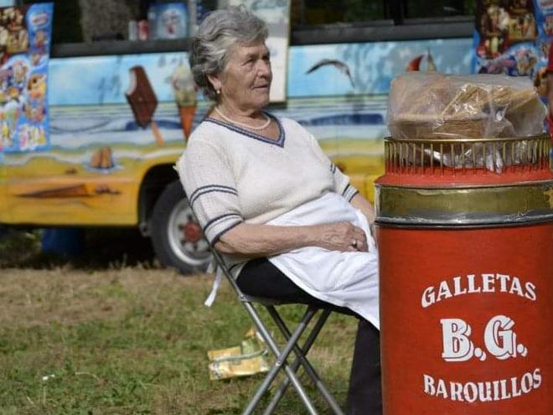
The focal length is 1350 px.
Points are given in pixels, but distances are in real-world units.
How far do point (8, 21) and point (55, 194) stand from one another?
117 cm

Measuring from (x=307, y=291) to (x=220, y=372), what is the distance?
170 centimetres

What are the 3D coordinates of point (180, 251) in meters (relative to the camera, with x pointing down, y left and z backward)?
(0.28, 0.62, -8.78)

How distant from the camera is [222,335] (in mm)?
6848

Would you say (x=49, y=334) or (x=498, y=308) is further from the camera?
(x=49, y=334)

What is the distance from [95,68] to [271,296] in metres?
4.47

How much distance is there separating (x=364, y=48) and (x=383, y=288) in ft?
15.0

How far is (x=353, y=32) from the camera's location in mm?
8023

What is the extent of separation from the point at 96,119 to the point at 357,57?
5.83ft

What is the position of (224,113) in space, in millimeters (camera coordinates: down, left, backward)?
(-325, 181, -4689)

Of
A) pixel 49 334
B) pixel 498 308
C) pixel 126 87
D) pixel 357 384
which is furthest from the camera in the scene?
pixel 126 87

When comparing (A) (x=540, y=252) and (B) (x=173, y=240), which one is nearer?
(A) (x=540, y=252)

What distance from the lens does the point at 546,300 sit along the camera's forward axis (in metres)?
3.41

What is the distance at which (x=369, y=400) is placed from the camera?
428cm

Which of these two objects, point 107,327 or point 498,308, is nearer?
point 498,308

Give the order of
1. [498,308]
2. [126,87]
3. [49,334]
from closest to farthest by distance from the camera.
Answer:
[498,308] < [49,334] < [126,87]

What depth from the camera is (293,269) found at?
14.3 feet

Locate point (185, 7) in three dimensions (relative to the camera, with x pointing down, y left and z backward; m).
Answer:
(-1.27, 0.58, -8.63)

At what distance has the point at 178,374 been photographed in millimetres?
6125

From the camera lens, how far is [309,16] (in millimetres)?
8287

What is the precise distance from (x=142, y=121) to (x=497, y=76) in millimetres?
5040

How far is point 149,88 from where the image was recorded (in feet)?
27.7

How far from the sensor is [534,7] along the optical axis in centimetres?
747
